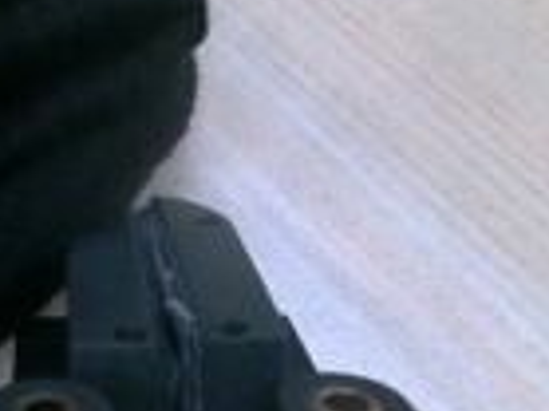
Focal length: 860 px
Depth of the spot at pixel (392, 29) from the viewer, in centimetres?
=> 13.8 cm
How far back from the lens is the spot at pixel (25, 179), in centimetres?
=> 8.3 cm
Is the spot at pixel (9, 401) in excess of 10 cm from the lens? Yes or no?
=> no
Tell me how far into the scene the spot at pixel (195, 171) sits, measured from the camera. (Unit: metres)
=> 0.125 m
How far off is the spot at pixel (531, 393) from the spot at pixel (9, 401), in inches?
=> 2.9 in
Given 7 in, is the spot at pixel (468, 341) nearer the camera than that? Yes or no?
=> yes
